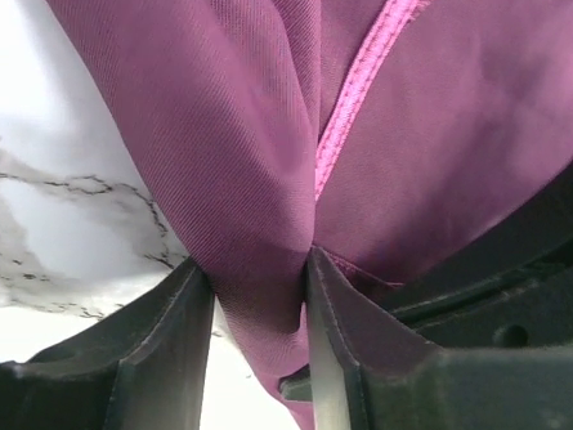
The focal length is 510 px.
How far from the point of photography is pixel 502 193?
215 mm

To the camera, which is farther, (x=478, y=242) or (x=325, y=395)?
(x=478, y=242)

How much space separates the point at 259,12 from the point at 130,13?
2.9cm

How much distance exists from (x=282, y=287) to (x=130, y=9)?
0.267ft

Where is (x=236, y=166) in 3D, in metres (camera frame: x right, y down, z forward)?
(-0.012, -0.011, 0.117)

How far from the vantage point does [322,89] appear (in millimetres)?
141

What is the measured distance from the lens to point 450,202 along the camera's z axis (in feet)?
0.658

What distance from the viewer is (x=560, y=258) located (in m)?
0.140

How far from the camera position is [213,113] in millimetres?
110

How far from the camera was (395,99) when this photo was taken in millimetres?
159

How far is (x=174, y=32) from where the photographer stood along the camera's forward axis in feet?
0.334

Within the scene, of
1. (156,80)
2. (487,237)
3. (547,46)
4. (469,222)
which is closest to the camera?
(156,80)

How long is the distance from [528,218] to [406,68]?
0.189ft

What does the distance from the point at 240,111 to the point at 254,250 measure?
0.037 m

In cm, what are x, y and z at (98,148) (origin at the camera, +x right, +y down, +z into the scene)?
(-4.5, -1.6, 11.9)

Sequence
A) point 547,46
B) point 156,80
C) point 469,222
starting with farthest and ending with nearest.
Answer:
1. point 469,222
2. point 547,46
3. point 156,80

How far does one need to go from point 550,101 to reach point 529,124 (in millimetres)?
13

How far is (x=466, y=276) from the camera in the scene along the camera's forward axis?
0.516 ft

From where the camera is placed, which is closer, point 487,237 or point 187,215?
point 187,215

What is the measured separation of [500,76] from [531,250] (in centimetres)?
7.1

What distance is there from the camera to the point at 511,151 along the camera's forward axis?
204mm

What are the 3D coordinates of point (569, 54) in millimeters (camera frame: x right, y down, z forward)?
(111, -63, 194)

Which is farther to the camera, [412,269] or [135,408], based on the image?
[412,269]
